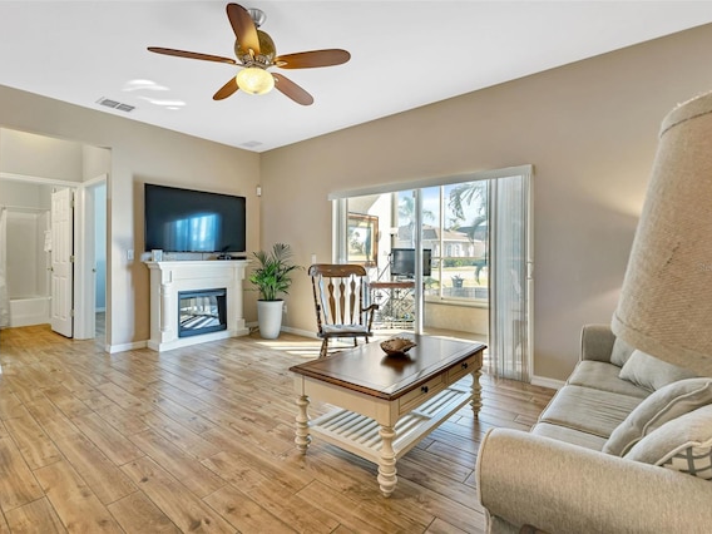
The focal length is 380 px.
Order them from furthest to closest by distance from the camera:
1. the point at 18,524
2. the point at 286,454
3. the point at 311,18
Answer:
the point at 311,18 → the point at 286,454 → the point at 18,524

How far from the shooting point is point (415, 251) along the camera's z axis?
14.4 ft

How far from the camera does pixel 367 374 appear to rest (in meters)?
2.12

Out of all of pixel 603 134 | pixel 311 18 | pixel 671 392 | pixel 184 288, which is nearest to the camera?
pixel 671 392

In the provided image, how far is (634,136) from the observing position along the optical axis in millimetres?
3034

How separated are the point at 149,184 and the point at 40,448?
3211 mm

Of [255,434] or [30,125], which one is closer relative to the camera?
[255,434]

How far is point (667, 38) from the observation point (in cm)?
292

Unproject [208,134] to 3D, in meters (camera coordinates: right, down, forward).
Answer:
(-1.99, -1.78, 5.02)

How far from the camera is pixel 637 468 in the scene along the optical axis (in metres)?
0.95

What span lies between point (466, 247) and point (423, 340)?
151cm

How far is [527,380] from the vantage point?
11.5ft

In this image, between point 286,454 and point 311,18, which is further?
point 311,18

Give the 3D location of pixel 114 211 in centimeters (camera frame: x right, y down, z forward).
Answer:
(-284, -65, 433)

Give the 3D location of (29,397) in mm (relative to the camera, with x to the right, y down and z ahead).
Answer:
(-2632, 1054, 2946)

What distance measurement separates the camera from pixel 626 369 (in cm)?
222

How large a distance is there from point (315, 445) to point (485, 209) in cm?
274

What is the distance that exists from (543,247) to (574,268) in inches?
12.1

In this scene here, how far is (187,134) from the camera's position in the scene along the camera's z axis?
196 inches

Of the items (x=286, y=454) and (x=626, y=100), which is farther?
(x=626, y=100)

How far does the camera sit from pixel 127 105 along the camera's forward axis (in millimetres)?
4032

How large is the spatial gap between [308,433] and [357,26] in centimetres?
277

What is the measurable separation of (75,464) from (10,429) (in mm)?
831
